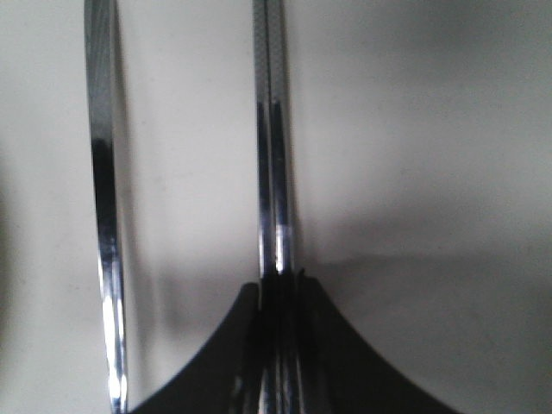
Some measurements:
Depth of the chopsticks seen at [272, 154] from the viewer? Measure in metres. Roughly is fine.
0.13
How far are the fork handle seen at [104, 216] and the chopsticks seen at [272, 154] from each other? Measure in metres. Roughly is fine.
0.06
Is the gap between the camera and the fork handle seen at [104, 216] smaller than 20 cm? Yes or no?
yes
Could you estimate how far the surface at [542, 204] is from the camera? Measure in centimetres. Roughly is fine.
12
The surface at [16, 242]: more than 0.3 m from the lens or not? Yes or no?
no
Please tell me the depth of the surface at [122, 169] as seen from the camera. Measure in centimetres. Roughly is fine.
13
